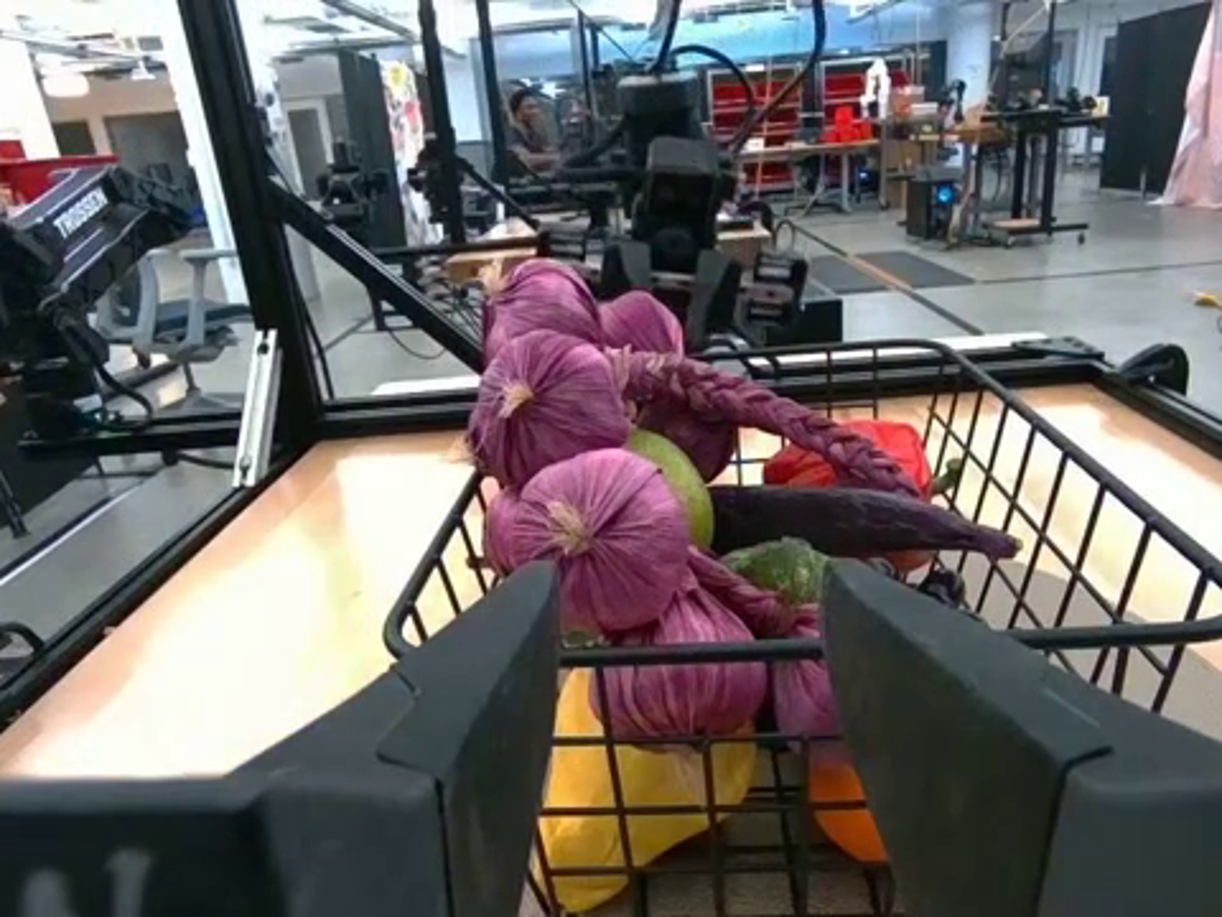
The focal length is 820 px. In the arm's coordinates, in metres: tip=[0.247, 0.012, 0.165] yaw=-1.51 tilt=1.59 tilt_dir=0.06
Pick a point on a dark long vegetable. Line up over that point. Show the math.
Dark long vegetable: pixel (854, 520)
Where the gripper would land: below the image
Gap right in the image: about 0.062 m
Gap up in the image: about 0.160 m
Image right, in the arm's axes = (cos(yaw), sin(yaw)) = (cos(-1.51), sin(-1.51)) = (0.061, -0.998)
Image up, in the arm's axes = (-sin(yaw), cos(yaw)) = (0.998, 0.061)
Move = gap right * image right + gap up * image up = 0.062 * (0.061, -0.998) + 0.160 * (0.998, 0.061) = (0.163, -0.052) m
Goal = tip + move = (0.247, 0.012) + (0.163, -0.052) = (0.410, -0.040) m
Distance to move = sqrt(0.163^2 + (-0.052)^2) = 0.171 m
Lined up before moving (within 0.02 m)? 0.171 >= 0.02, so no
